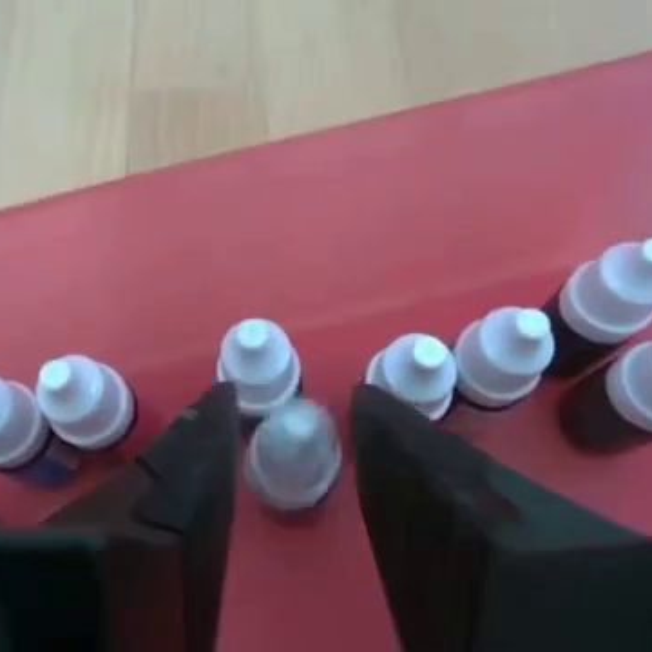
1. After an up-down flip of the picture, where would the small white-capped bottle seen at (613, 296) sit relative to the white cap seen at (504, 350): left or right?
right
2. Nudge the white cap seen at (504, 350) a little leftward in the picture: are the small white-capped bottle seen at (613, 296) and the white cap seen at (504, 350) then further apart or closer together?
further apart
